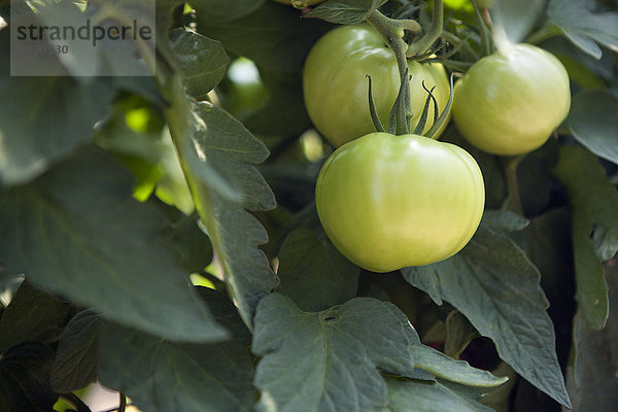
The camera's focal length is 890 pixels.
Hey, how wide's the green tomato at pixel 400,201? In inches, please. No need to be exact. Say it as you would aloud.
three inches
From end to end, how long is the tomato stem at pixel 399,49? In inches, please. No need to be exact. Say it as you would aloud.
two inches
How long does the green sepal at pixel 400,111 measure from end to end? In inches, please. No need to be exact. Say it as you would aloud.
one inch
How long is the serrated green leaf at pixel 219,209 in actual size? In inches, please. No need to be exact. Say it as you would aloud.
four inches
